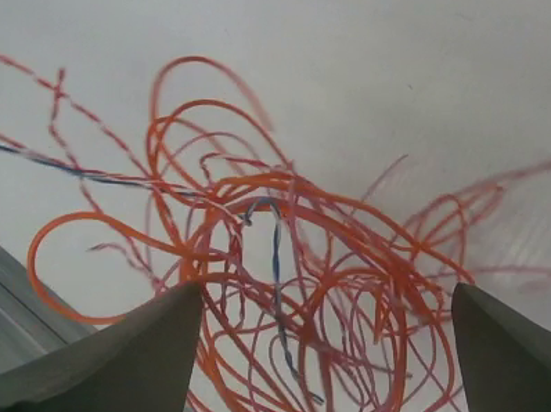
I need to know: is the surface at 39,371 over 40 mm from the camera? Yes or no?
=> Yes
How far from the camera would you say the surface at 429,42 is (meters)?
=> Roughly 0.288 m from the viewpoint.
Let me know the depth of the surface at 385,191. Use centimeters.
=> It's roughly 28.8 cm from the lens.
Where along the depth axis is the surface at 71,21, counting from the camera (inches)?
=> The camera is 16.2 in from the surface at 71,21.
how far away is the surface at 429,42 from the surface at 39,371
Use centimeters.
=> That's roughly 25.9 cm.
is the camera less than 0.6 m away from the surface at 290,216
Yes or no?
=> Yes
